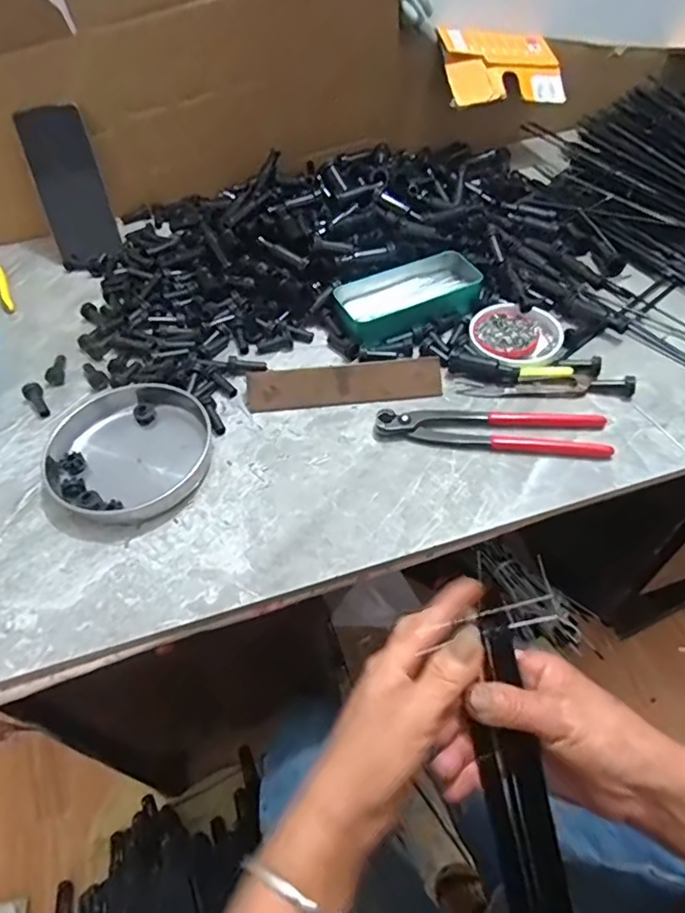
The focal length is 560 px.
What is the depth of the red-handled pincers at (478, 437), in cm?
48.4
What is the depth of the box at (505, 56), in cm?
71.4
